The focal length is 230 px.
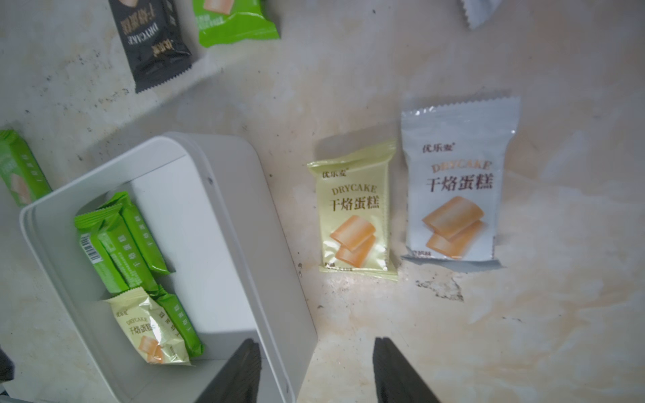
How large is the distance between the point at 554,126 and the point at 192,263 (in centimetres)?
26.5

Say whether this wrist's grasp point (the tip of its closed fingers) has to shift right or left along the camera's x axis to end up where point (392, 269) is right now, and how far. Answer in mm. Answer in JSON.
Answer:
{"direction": "right", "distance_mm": 47}

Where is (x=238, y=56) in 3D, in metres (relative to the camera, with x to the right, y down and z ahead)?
(-0.053, -0.096, 0.151)

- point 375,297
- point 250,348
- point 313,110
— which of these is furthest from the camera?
point 375,297

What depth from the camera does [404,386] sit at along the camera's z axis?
0.065m

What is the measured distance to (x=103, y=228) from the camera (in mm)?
187

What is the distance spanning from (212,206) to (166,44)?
0.112 meters

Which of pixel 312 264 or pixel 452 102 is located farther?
pixel 312 264

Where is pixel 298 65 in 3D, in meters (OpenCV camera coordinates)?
(-0.012, -0.084, 0.141)

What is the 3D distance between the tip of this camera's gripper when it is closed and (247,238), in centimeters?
6.9

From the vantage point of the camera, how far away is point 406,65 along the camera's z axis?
0.125 meters

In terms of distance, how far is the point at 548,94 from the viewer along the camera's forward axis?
11.1 centimetres

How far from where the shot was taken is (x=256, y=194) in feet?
0.506

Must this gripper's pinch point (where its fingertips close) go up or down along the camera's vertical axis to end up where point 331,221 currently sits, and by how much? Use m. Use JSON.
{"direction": "up", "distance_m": 0.044}

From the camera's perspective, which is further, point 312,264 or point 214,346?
point 214,346

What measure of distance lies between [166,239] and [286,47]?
18.2cm

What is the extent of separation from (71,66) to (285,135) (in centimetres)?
20.7

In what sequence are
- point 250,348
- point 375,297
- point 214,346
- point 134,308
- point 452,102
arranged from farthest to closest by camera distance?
point 214,346
point 134,308
point 375,297
point 452,102
point 250,348

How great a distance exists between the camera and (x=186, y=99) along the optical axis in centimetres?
17.1

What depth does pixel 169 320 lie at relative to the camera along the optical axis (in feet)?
0.687

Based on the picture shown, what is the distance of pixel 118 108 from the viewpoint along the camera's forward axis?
192 millimetres

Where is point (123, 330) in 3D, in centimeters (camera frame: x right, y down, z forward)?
(-18.4, 10.6, 21.2)

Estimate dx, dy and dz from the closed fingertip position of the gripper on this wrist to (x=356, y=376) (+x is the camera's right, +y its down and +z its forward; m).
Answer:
(0.032, 0.081, 0.097)

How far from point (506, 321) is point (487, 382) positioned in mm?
48

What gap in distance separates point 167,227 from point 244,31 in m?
0.163

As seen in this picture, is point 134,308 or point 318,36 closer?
point 318,36

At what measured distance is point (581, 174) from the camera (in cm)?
11.6
